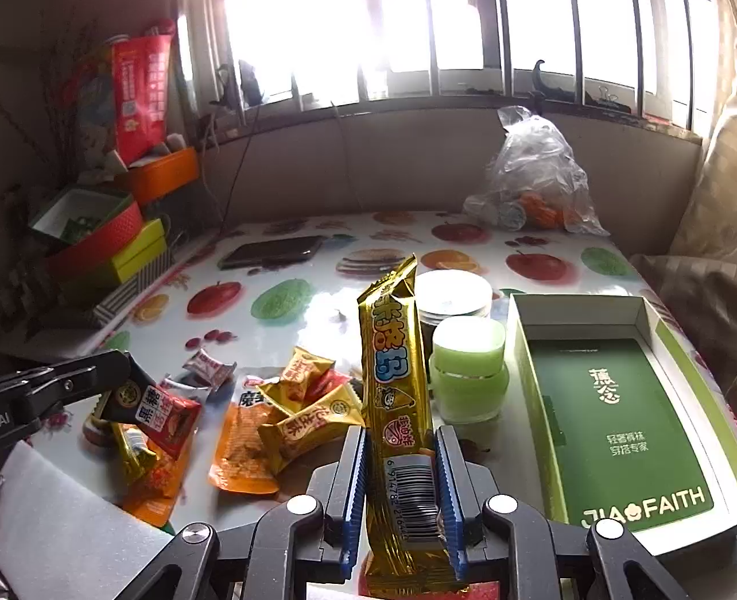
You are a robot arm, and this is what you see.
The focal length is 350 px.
How far off is point x=132, y=553 from point x=307, y=150, in millimetres? Digits only.
707
At what distance from the camera does the open green box seen at x=645, y=322 appear, in millimetres? Digits only. Write n/a for anything that's not in the picture.
268
What is the depth value of the long gold snack bar, in millimetres? Digits only. Write n/a for anything that's not in the picture.
116
Is the gap between the camera and point x=301, y=489 smaller than 100 mm? Write 1 for yes and 0 for no.
0
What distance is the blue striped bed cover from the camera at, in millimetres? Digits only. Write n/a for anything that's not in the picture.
n/a
